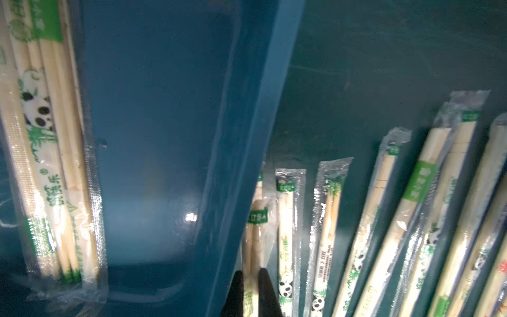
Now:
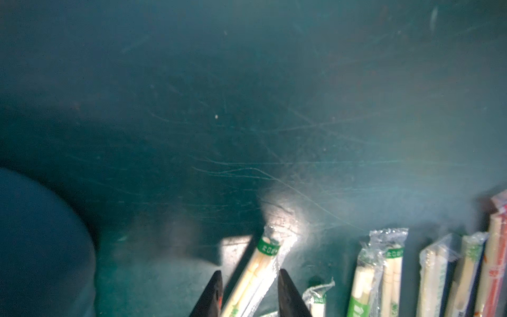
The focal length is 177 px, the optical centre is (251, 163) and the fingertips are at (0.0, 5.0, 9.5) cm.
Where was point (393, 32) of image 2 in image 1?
out of view
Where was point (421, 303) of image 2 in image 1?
[476, 181]
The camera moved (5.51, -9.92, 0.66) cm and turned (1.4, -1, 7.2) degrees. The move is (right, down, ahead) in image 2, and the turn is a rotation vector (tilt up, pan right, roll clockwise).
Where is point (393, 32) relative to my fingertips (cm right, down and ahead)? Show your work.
Same point in image 1: out of view, so can't triangulate
Depth ~ 7.7 cm
Right of the camera ~ 6.2 cm
Down from the camera ~ -5.4 cm
From the fingertips = (right, down, depth) - fingertips = (6.2, -5.4, 7.7) - (0.0, 5.0, 9.5) = (6.2, -10.4, -1.8) cm
Between the fingers? no
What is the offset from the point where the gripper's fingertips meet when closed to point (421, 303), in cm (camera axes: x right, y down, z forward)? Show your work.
Same point in image 1: (476, 181)
Lens distortion: small
Without the rotation = (476, 181) rotated by (-1.4, 1, -7.2) degrees = (485, 157)
Disparity in y = 157 - 303 = -146 px
Pixels from centre = 157 - 163 = -6 px
Depth = (focal length * move down - pixels from centre * move ahead) / disparity = (177 * (-9.92) - (-6) * 0.66) / (-146) = (-1755.84 - (-3.96)) / (-146) = -1751.88 / (-146) = 12.0 cm
Right of the camera ~ 11.7 cm
Down from the camera ~ 8.8 cm
From the fingertips = (right, down, depth) - fingertips = (11.7, 8.8, 12.0) - (0.0, 5.0, 9.5) = (11.7, 3.8, 2.5) cm
Between the fingers? no
